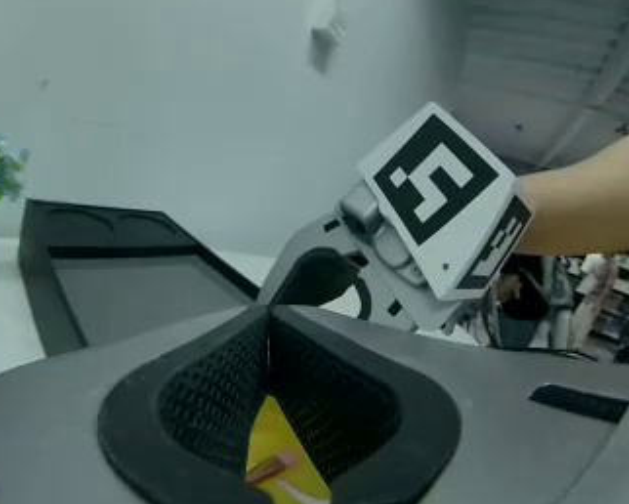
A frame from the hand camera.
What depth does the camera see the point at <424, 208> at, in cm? Looks like 14.8 cm.
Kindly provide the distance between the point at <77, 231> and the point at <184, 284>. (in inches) It comes to 5.1 in.
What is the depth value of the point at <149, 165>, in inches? Roughly 16.6 in.
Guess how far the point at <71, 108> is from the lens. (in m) I'd estimate 0.279 m.
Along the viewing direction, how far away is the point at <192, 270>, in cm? The depth is 33.9 cm.
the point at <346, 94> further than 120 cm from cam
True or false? False.
